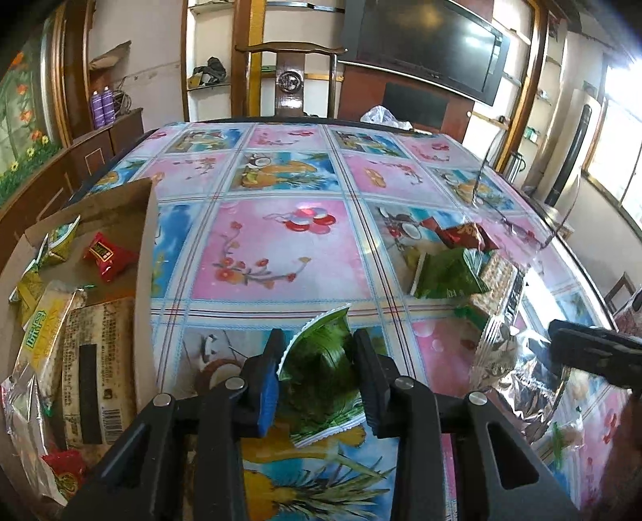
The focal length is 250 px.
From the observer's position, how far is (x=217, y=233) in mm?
202

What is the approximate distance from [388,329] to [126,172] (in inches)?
16.17

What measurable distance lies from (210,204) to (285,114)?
886mm

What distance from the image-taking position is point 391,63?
1.074 meters

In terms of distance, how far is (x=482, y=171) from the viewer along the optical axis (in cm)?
38.1

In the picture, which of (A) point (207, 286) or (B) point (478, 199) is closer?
(A) point (207, 286)

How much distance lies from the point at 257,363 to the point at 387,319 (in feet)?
0.317

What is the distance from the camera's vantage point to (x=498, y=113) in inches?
56.33

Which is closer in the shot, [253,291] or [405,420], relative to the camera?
[405,420]

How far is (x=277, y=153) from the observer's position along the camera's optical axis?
13.31 inches

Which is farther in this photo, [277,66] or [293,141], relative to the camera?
[277,66]

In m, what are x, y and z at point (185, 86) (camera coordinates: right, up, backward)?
(-0.689, 0.905, -0.904)

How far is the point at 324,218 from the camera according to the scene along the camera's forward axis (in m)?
0.230

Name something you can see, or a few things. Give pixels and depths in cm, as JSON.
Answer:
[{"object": "table", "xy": [280, 257], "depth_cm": 18.8}, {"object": "green packet", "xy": [321, 362], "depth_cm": 9.8}, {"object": "cardboard box", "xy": [142, 257], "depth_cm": 13.1}]

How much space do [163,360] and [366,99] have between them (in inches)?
64.82

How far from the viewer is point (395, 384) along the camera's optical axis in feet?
0.244

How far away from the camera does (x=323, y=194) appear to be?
261 mm

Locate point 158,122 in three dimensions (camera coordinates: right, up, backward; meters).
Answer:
(-1.021, 0.883, -1.138)
